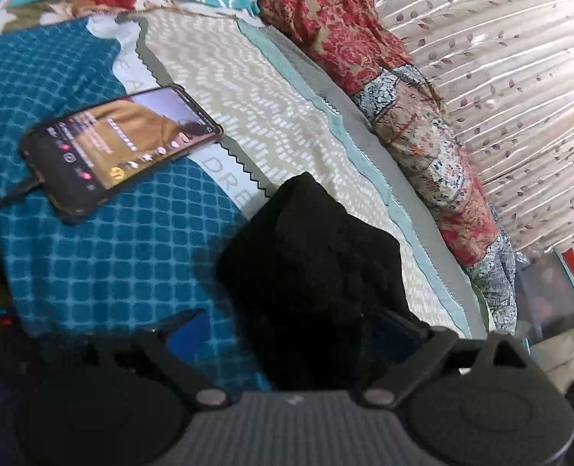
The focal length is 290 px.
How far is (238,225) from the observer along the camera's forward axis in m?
0.196

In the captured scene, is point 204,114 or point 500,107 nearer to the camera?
point 204,114

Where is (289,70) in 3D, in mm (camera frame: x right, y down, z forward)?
(4, -298, 461)

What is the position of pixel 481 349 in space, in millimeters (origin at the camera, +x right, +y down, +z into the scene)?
(61, 36, 68)

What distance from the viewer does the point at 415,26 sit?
0.913 metres

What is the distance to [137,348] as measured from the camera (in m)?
0.079

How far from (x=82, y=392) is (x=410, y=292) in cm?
42.4

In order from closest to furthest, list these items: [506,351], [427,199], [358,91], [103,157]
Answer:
[506,351] < [103,157] < [358,91] < [427,199]

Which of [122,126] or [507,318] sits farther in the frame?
[507,318]

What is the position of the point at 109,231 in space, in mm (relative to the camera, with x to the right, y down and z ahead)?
(-97, -2, 133)

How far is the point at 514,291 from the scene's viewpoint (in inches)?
34.38

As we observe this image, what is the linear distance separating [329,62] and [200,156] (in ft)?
1.687

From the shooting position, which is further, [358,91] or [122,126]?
[358,91]

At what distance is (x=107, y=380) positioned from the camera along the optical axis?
5.7 centimetres

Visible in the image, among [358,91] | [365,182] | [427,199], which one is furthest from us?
[427,199]

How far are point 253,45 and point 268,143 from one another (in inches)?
10.52

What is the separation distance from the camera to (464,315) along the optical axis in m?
0.586

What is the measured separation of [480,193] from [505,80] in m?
0.666

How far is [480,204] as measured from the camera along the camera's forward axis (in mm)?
704

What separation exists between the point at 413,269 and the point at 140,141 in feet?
1.445

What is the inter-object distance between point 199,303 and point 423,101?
93.3cm

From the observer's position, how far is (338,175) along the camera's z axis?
36.5cm

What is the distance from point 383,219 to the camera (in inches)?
16.81
